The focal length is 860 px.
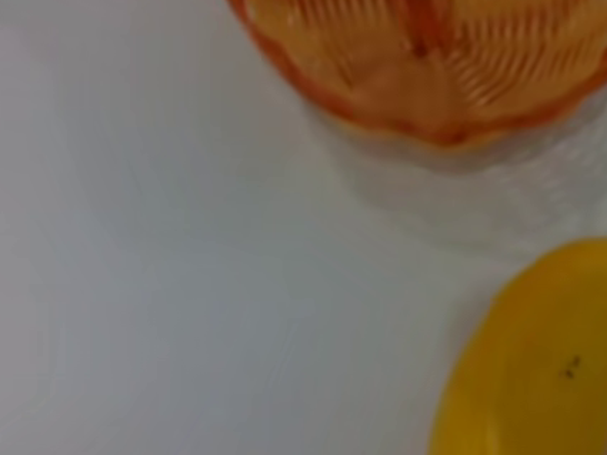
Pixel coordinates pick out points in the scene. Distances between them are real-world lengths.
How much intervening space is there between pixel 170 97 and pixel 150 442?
105mm

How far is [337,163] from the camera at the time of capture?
0.254 meters

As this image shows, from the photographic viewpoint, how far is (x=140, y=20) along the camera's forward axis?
0.281 m

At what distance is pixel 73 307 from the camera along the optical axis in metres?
0.242

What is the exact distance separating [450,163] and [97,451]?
0.125 m

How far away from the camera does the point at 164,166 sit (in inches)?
10.17

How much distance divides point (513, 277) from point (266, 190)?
0.074 meters

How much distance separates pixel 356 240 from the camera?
0.800ft

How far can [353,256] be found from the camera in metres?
0.242

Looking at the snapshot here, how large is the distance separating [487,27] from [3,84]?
15.2cm

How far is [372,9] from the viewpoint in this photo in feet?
0.878

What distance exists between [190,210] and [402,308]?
67mm

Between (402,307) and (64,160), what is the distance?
0.362 ft

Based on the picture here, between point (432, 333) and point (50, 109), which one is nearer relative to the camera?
point (432, 333)

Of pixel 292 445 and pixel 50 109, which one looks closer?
pixel 292 445

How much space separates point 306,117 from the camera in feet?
0.858

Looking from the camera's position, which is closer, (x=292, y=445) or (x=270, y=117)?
(x=292, y=445)

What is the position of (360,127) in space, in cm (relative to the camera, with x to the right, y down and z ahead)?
(1.7, -3.0, 25.7)

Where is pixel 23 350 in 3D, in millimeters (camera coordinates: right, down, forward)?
(-76, 33, 238)

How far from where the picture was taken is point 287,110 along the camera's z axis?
10.35 inches

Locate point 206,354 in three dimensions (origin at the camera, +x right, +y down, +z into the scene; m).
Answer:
(-0.026, 0.034, 0.234)
